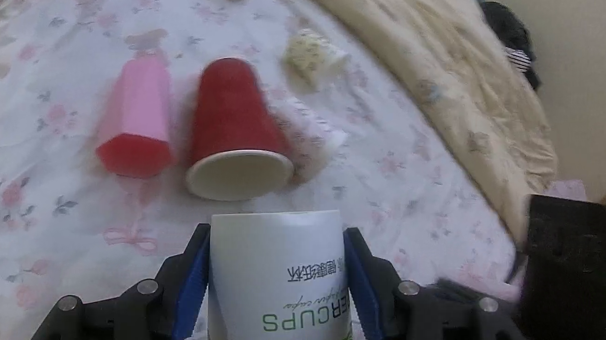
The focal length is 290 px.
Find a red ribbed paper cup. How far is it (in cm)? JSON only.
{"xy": [236, 130], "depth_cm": 21.0}
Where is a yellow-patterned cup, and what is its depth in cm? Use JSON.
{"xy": [313, 56], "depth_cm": 35.3}
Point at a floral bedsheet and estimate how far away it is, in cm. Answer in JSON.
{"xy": [44, 151], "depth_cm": 18.7}
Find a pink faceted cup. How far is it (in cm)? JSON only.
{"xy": [139, 118], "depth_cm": 19.3}
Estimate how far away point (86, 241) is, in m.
0.18
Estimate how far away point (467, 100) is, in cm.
48.1
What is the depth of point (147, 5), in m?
0.31
